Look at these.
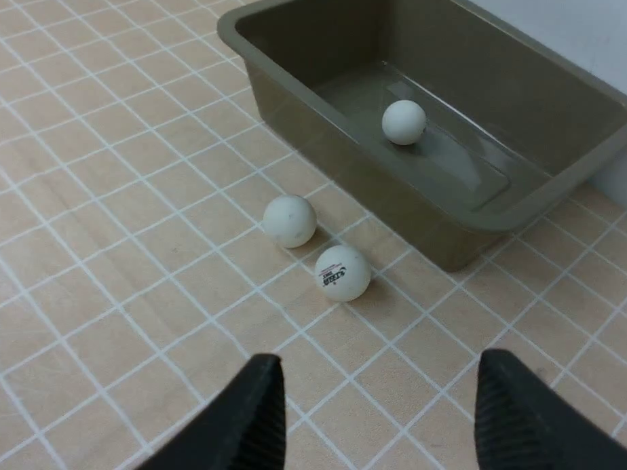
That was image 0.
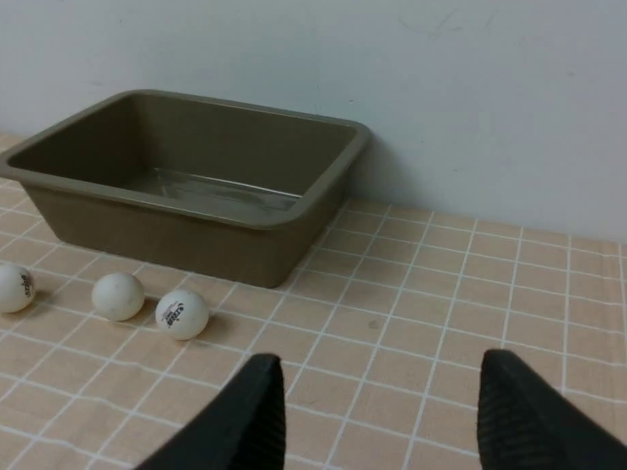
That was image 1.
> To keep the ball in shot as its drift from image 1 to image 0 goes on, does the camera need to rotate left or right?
Right.
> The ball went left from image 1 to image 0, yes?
No.
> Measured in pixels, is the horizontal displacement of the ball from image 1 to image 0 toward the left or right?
Right.
